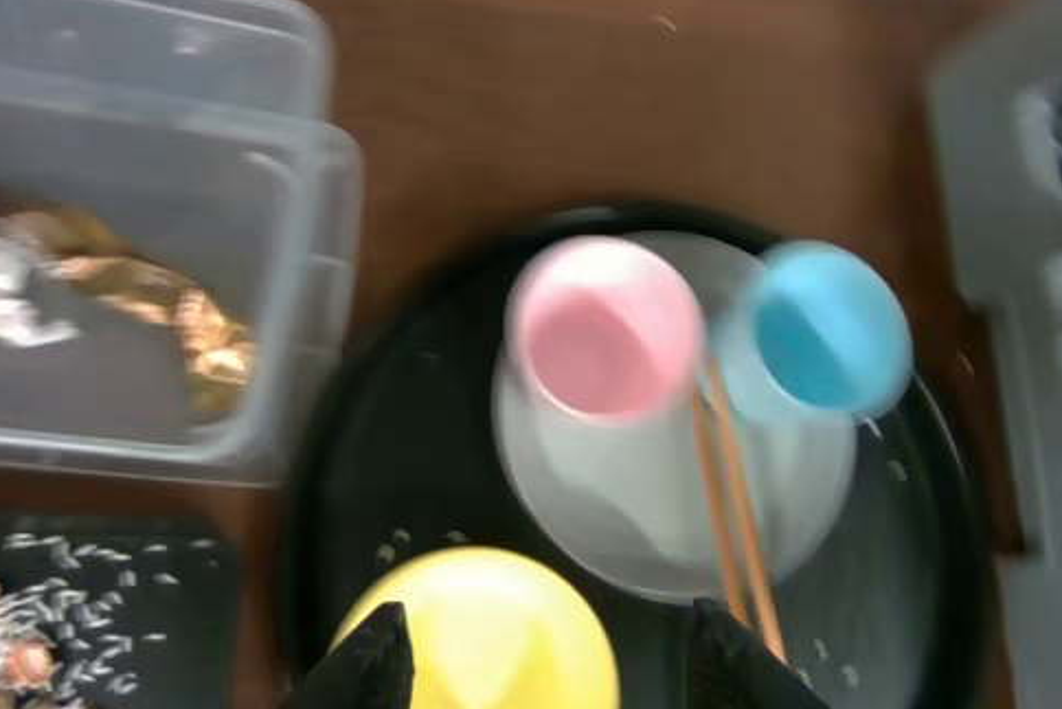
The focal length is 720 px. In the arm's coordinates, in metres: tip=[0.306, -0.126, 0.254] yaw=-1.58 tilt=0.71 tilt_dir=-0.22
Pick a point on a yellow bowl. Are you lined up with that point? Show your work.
Yellow bowl: pixel (516, 694)
Spot straight below the gripper: (458, 578)
Gap right in the picture ≈ 0.031 m
Gap up in the picture ≈ -0.054 m
Picture right, in the arm's axes = (cos(yaw), sin(yaw)) = (cos(-1.58), sin(-1.58)) = (-0.009, -1.000)
Picture up, in the arm's axes = (-sin(yaw), cos(yaw)) = (1.000, -0.009)
Move = gap right × picture right + gap up × picture up = 0.031 × (-0.009, -1.000) + (-0.054) × (1.000, -0.009) = (-0.054, -0.031) m
Target = tip + move = (0.306, -0.126) + (-0.054, -0.031) = (0.252, -0.157) m
Distance to move = √((-0.054)² + (-0.031)²) = 0.062 m
Lined up (within 0.02 m)? 0.062 ≥ 0.02, so no
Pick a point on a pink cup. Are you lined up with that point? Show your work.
Pink cup: pixel (604, 330)
Spot straight below the gripper: (458, 578)
Gap right in the picture ≈ 0.057 m
Gap up in the picture ≈ 0.108 m
Picture right, in the arm's axes = (cos(yaw), sin(yaw)) = (cos(-1.58), sin(-1.58)) = (-0.009, -1.000)
Picture up, in the arm's axes = (-sin(yaw), cos(yaw)) = (1.000, -0.009)
Move = gap right × picture right + gap up × picture up = 0.057 × (-0.009, -1.000) + 0.108 × (1.000, -0.009) = (0.107, -0.058) m
Target = tip + move = (0.306, -0.126) + (0.107, -0.058) = (0.413, -0.184) m
Distance to move = √(0.107² + (-0.058)²) = 0.122 m
Lined up (within 0.02 m)? 0.122 ≥ 0.02, so no
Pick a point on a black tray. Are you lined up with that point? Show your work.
Black tray: pixel (400, 490)
Spot straight below the gripper: (458, 578)
Gap right in the picture ≈ -0.028 m
Gap up in the picture ≈ 0.041 m
Picture right, in the arm's axes = (cos(yaw), sin(yaw)) = (cos(-1.58), sin(-1.58)) = (-0.009, -1.000)
Picture up, in the arm's axes = (-sin(yaw), cos(yaw)) = (1.000, -0.009)
Move = gap right × picture right + gap up × picture up = -0.028 × (-0.009, -1.000) + 0.041 × (1.000, -0.009) = (0.041, 0.028) m
Target = tip + move = (0.306, -0.126) + (0.041, 0.028) = (0.347, -0.098) m
Distance to move = √(0.041² + 0.028²) = 0.050 m
Lined up (within 0.02 m)? 0.050 ≥ 0.02, so no
